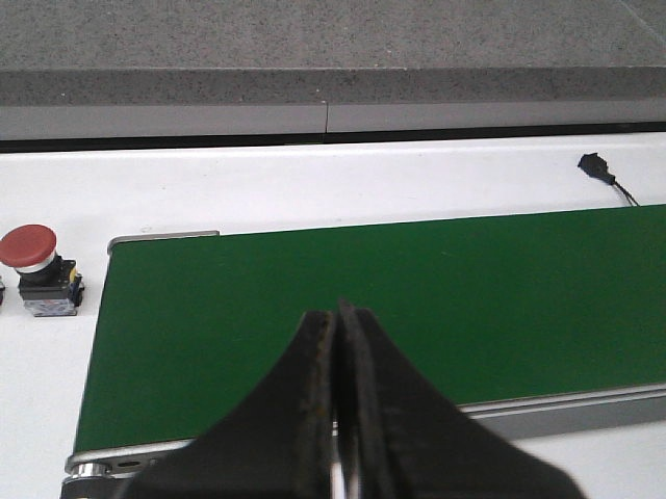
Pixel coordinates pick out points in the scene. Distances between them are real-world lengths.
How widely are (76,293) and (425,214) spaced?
0.318 meters

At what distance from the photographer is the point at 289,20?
0.559 m

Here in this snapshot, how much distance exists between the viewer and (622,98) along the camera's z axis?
58.2 centimetres

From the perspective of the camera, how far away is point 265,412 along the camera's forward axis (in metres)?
0.072

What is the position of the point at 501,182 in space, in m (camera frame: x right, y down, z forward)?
(0.178, -0.047, 0.545)

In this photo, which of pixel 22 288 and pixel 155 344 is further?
pixel 22 288

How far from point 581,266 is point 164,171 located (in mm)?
397

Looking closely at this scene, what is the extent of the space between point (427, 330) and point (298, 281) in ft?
0.311

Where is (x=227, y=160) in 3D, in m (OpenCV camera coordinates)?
(-0.114, -0.070, 0.546)

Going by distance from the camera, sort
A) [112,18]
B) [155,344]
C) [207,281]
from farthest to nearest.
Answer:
[112,18]
[207,281]
[155,344]

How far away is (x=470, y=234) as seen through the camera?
399mm

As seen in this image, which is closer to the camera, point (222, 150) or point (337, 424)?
point (337, 424)

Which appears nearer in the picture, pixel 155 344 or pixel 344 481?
pixel 344 481

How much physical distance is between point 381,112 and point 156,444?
0.396 meters

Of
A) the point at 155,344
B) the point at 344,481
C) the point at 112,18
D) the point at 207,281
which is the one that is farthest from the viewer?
the point at 112,18

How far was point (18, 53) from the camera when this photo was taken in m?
0.487

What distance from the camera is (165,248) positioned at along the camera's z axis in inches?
14.70

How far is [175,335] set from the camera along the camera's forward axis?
1.079 ft

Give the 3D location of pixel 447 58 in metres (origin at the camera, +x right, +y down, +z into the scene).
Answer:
(0.117, -0.172, 0.525)

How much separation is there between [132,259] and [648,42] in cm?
58.1

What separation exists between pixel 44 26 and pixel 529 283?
0.522m

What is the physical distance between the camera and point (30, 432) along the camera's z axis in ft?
1.141

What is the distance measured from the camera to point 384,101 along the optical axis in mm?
538
